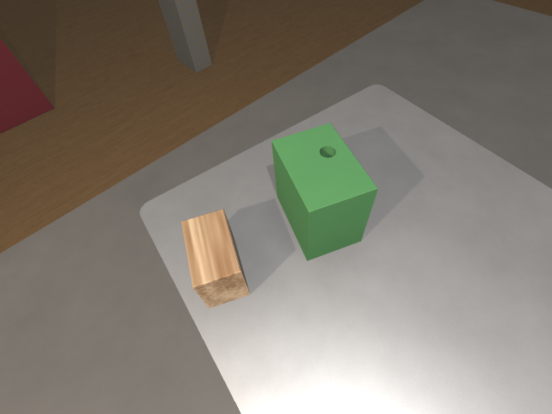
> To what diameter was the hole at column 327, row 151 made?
About 1.2 cm.
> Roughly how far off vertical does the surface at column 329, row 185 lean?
About 90 deg.
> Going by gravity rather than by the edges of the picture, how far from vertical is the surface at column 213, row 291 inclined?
About 0 deg.
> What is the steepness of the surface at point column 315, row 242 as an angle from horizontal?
About 90 deg.
